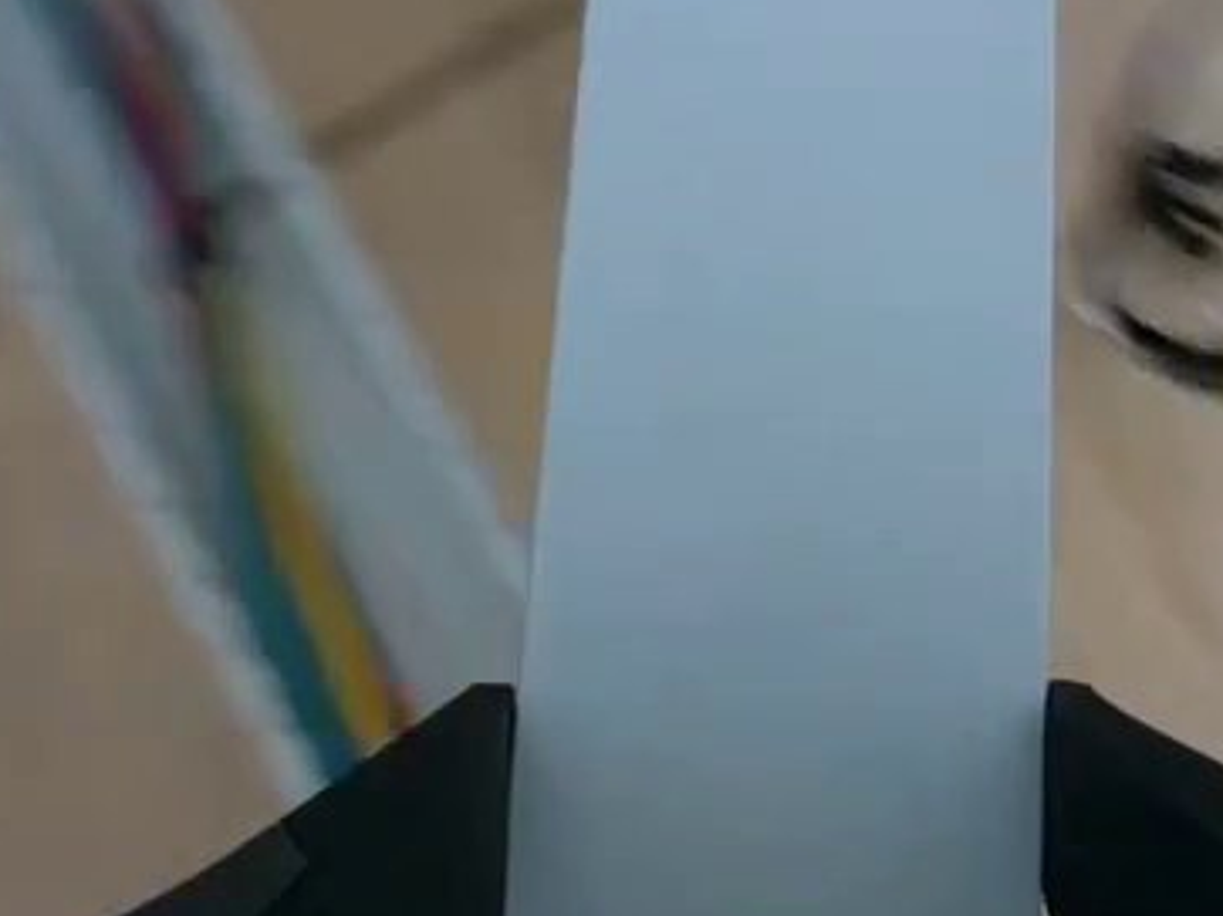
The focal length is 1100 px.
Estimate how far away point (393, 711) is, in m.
0.23
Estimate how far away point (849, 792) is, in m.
0.10
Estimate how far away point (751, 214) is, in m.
0.11
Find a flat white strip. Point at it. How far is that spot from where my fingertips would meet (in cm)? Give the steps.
Where the fingertips would meet: at (775, 723), depth ≈ 10.9 cm
Flat white strip: at (795, 370), depth ≈ 11.0 cm
Forward = object depth - fingertip depth = 11.0 - 10.9 = 0.1 cm
Right of the fingertips ≈ 0.2 cm
Down from the fingertips ≈ -3.5 cm
Total distance = √(forward² + right² + down²) = √(0.1² + 0.2² + (-3.5)²) = 3.5 cm
